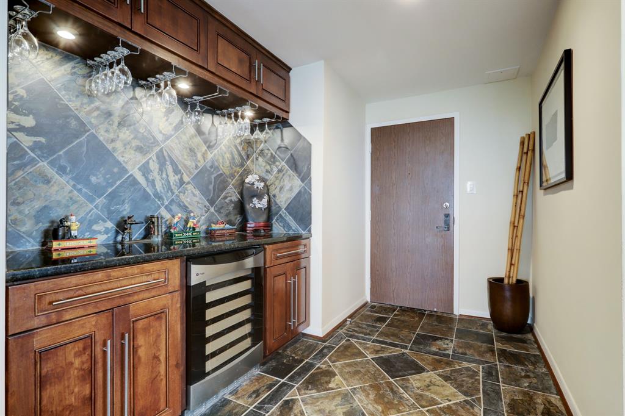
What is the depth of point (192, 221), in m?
2.297
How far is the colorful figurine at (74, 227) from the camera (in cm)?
163.9
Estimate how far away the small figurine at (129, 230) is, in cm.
197.0
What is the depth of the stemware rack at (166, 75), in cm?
198.7
